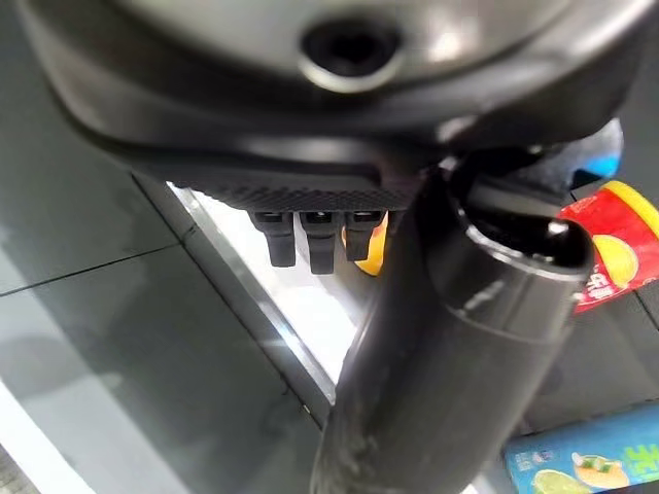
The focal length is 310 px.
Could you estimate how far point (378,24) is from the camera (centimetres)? Around 3.6 centimetres.
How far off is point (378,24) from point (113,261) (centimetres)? Around 54.7 centimetres.
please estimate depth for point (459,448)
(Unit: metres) Around 0.062 metres.
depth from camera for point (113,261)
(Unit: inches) Around 18.2 inches.
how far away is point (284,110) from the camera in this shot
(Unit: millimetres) Around 45 millimetres.
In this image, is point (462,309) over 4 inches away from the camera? No.
